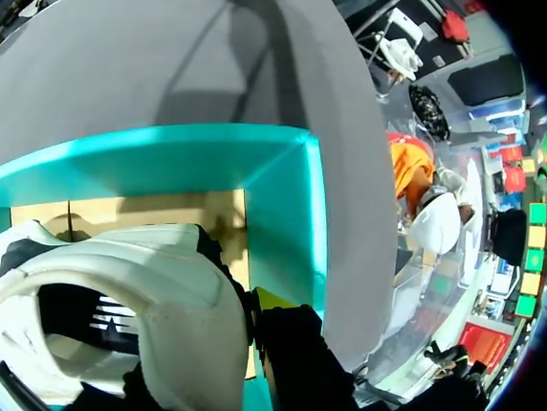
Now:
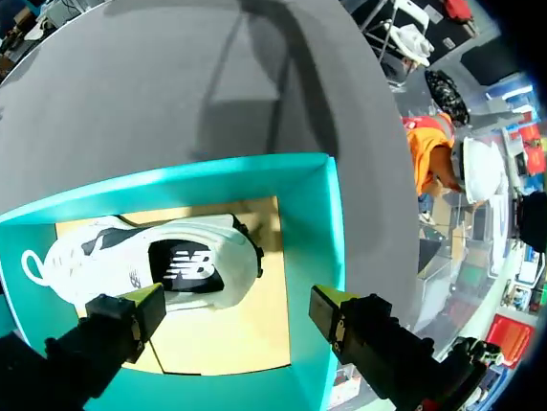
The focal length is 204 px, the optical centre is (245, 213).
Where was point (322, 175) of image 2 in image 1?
[301, 159]
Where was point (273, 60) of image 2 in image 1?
[251, 50]
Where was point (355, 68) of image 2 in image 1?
[337, 67]
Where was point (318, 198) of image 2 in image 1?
[294, 190]
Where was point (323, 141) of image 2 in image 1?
hidden
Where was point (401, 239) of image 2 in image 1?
[378, 246]
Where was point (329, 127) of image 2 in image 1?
[305, 122]
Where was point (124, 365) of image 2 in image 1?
hidden
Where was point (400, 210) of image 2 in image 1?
[377, 215]
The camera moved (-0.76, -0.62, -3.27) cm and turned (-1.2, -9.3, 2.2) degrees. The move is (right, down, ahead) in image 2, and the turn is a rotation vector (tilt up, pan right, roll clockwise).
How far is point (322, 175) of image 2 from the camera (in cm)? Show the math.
Same point in image 1: (301, 159)
Lens distortion: too large to triangulate
Depth by eye ~ 12.6 cm
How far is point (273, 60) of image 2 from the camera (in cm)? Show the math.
Same point in image 1: (251, 50)
Lens distortion: too large to triangulate
Depth by eye ~ 25.3 cm
